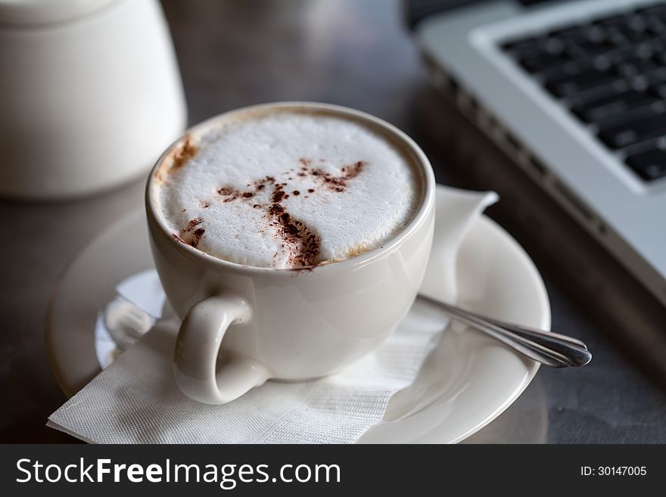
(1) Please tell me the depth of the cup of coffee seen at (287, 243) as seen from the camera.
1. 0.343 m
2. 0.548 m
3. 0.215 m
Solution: 1
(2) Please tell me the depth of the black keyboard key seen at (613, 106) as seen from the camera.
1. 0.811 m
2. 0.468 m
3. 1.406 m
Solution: 2
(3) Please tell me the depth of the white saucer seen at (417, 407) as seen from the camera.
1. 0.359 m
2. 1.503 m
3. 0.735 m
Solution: 1
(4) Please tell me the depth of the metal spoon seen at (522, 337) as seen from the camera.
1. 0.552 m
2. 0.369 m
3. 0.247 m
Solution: 2
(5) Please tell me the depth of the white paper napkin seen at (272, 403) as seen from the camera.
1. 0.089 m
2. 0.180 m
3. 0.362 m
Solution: 3
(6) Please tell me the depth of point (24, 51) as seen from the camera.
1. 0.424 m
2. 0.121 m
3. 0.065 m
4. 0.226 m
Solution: 1
